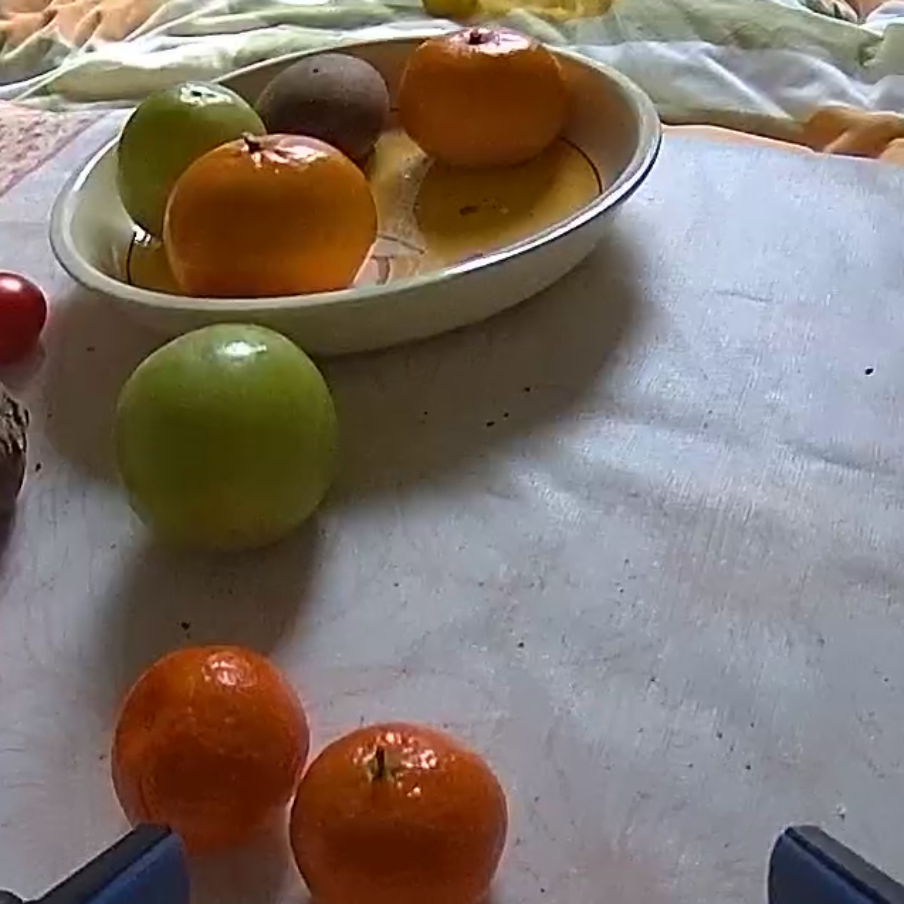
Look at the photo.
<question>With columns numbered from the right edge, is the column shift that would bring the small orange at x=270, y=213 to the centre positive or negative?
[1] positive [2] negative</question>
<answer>[2]</answer>
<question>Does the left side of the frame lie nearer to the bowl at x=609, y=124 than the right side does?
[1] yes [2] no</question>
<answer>[2]</answer>
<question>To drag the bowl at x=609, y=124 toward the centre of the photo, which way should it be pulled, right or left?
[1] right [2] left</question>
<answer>[2]</answer>
